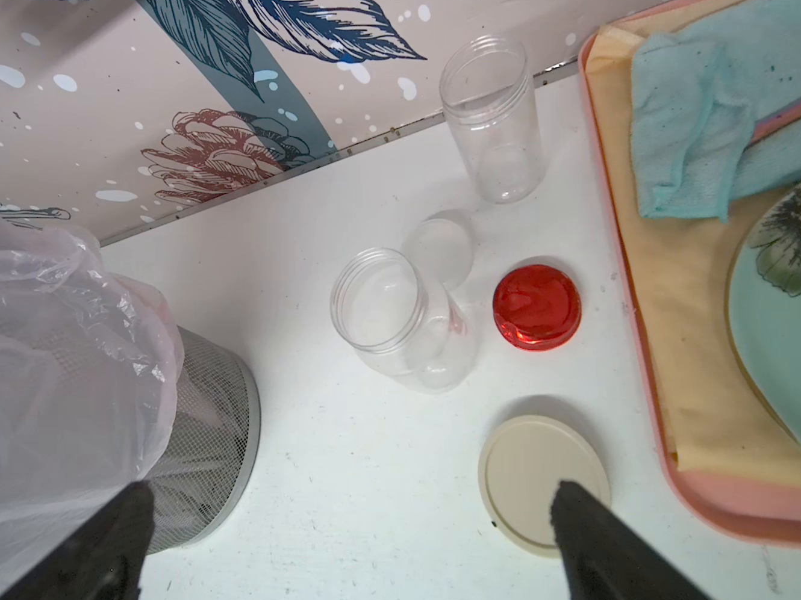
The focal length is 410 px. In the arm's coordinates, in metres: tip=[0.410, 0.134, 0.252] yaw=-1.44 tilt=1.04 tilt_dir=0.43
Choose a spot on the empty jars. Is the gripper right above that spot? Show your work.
Empty jars: at (401, 321)
Where the gripper would land: (506, 510)
Error right in the image ≈ -0.026 m
Error up in the image ≈ 0.090 m
Image right, in the arm's axes = (cos(yaw), sin(yaw)) = (cos(-1.44), sin(-1.44)) = (0.130, -0.991)
Image up, in the arm's axes = (-sin(yaw), cos(yaw)) = (0.991, 0.130)
Move = error right × image right + error up × image up = -0.026 × (0.130, -0.991) + 0.090 × (0.991, 0.130) = (0.086, 0.037) m
New position = tip + move = (0.410, 0.134) + (0.086, 0.037) = (0.496, 0.171) m
Length of the move = √(0.086² + 0.037²) = 0.094 m
Lined up (within 0.02 m)? 0.094 ≥ 0.02, so no
